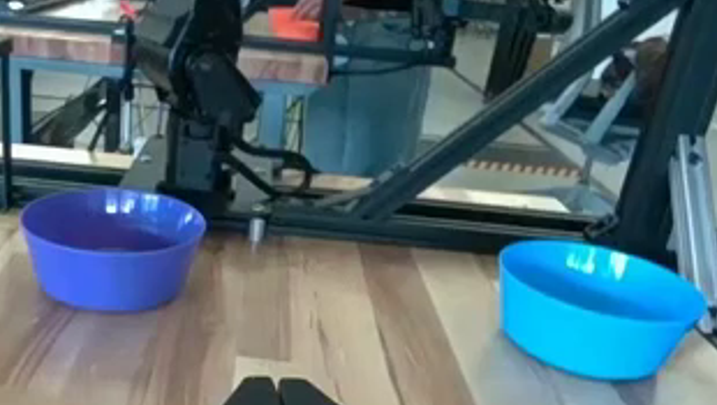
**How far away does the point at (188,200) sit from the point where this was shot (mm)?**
Maybe 599 mm.

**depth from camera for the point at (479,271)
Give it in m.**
It's 0.600 m away.

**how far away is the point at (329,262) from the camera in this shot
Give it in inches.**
About 22.5 in.

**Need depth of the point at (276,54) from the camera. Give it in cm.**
Around 157.2 cm.

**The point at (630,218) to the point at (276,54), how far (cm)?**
About 105.7 cm, straight-line.

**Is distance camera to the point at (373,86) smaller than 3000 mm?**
yes

